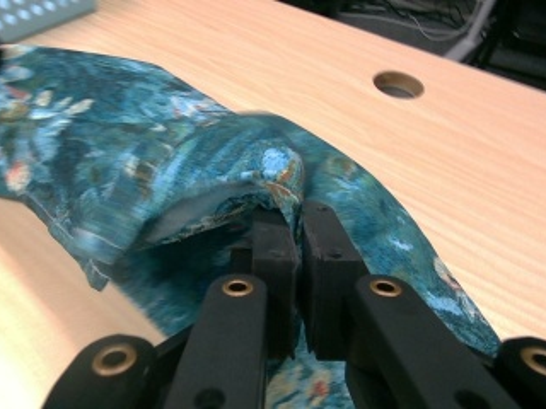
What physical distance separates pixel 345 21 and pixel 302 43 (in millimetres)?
1609

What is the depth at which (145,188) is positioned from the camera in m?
0.146

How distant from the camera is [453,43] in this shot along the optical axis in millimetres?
1749

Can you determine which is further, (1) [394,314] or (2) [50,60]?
(2) [50,60]

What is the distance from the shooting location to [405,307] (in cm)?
6.6

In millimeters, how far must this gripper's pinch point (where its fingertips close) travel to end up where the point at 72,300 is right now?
152

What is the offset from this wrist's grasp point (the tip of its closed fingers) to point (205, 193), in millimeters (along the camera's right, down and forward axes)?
(-27, -10, 13)

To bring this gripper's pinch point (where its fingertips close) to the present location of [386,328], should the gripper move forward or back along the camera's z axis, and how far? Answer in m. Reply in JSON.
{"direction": "back", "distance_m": 0.052}

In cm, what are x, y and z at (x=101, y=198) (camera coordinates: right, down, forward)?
(-7.1, -0.2, 15.0)

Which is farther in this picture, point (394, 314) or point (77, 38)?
point (77, 38)

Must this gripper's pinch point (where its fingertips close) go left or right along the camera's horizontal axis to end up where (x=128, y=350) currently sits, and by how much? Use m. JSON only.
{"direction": "left", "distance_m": 0.027}

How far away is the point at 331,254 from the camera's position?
80mm

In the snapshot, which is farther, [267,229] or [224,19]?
[224,19]

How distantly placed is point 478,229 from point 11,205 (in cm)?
31.5

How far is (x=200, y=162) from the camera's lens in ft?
0.456

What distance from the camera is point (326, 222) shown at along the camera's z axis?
0.318ft

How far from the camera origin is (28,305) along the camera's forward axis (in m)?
0.197

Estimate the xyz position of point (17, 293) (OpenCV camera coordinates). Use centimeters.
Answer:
(-14.4, 5.0, 20.1)

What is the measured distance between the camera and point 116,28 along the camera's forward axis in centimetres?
41.0

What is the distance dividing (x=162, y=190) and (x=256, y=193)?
43 millimetres

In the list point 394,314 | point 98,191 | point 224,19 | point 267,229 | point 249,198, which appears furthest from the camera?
point 224,19

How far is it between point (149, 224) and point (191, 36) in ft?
1.091

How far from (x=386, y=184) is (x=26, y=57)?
259 millimetres

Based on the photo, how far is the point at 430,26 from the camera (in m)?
1.857

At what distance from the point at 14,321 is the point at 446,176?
299mm

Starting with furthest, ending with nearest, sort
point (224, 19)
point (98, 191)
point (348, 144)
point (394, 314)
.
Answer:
point (224, 19)
point (348, 144)
point (98, 191)
point (394, 314)

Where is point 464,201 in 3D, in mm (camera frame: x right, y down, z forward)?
(138, -2, 273)
